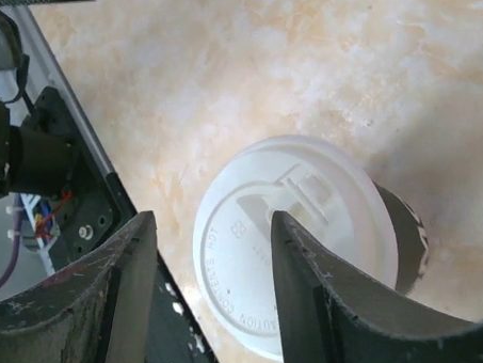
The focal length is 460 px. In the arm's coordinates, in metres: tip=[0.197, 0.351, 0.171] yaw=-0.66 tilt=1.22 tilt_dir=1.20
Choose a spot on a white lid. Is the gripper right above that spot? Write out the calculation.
White lid: pixel (293, 174)
Where the gripper would land: (379, 245)
Offset right in the picture: about 0.010 m (measured parallel to the ground, though from here the point appears left of the landing spot)
Offset up in the picture: about 0.019 m
Picture right, in the arm's axes = (cos(yaw), sin(yaw)) = (cos(-0.66), sin(-0.66)) = (0.790, -0.613)
Picture up, in the arm's axes = (-sin(yaw), cos(yaw)) = (0.613, 0.790)
Move = offset right * picture right + offset up * picture up = 0.010 * (0.790, -0.613) + 0.019 * (0.613, 0.790) = (0.020, 0.009) m
Target = tip + move = (0.197, 0.351) + (0.020, 0.009) = (0.217, 0.360) m
Length of the move = sqrt(0.020^2 + 0.009^2) = 0.022 m
Lined up (within 0.02 m)? 0.022 >= 0.02, so no
